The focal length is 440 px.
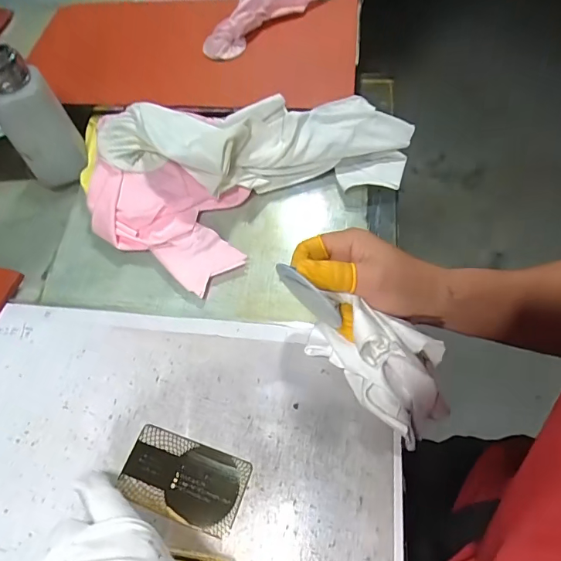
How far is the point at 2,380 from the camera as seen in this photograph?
35.0cm

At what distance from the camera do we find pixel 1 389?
0.346 metres

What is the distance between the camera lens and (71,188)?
0.465m

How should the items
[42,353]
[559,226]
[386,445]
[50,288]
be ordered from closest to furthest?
[386,445] < [42,353] < [50,288] < [559,226]

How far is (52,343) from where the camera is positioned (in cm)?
36.3

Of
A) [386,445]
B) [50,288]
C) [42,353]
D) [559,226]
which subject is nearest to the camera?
[386,445]

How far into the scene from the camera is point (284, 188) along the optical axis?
0.435m

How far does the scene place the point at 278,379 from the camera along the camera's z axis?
332 mm

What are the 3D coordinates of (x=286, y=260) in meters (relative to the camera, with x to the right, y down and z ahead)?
(0.005, -0.018, 0.400)

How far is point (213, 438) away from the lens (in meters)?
0.313

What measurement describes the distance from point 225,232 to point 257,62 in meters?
0.312

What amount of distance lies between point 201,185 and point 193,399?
20.6 centimetres

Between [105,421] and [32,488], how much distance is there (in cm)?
6.2

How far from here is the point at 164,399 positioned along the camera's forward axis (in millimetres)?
330

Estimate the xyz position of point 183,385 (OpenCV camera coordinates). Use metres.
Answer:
(-0.074, 0.081, 0.335)

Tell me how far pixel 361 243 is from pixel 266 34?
1.254ft

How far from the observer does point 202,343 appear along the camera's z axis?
352mm

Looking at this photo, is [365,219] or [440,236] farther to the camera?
[440,236]

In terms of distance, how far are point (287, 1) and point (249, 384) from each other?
469 mm

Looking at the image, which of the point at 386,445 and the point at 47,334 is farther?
the point at 47,334

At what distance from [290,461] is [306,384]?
0.055 meters

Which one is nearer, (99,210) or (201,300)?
(201,300)

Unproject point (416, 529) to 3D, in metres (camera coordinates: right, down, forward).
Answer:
(0.121, 0.220, 0.386)
